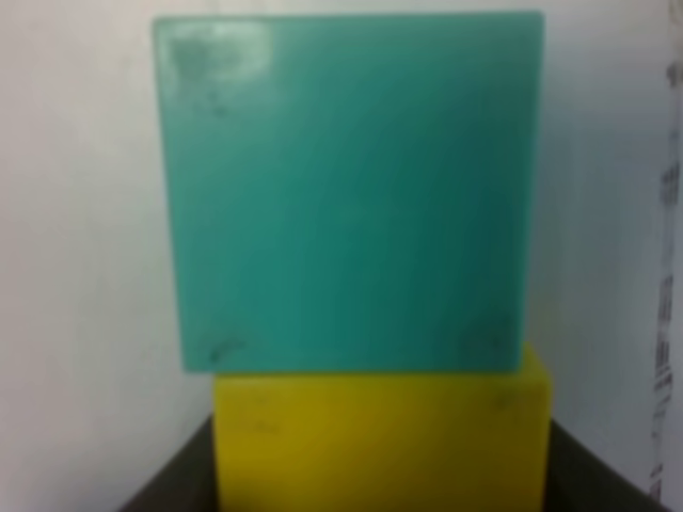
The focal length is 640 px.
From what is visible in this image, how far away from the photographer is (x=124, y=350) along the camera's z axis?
11.6cm

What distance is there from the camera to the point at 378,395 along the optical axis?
0.08 metres

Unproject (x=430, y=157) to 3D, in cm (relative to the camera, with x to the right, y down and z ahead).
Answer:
(1.0, -1.2, 7.3)

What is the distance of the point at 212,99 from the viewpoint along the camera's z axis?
71 mm

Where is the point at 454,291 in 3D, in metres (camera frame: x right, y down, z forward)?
(0.014, 0.004, 0.077)

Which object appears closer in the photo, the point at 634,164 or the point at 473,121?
the point at 473,121

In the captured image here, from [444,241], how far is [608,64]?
2.10 inches

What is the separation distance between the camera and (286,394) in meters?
0.08

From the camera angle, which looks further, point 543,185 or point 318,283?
point 543,185

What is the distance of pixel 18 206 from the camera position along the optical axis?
0.11 meters

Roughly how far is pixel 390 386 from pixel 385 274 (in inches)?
0.58

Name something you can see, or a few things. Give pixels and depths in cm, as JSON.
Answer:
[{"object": "teal cube", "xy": [348, 193], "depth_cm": 7.4}, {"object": "yellow cube", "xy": [379, 444], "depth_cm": 8.3}]

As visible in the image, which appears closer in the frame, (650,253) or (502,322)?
(502,322)

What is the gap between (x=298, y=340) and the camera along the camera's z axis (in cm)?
7.9

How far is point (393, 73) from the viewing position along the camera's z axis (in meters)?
0.07

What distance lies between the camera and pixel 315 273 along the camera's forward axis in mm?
76

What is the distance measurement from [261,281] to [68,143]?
50 millimetres
